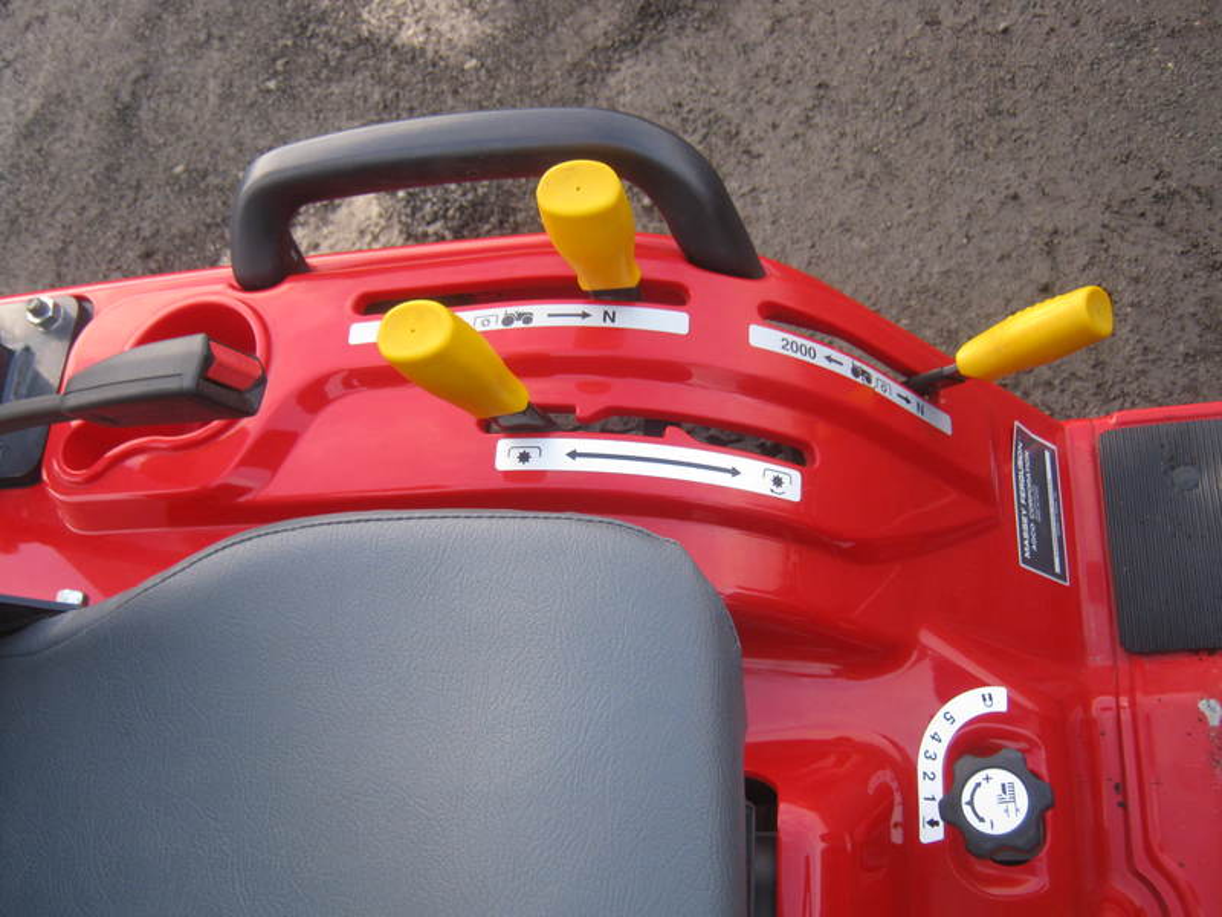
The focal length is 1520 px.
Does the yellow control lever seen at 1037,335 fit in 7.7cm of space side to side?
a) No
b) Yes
b
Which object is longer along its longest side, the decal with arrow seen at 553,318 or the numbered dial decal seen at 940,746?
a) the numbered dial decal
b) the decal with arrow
b
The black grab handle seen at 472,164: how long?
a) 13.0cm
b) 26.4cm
b
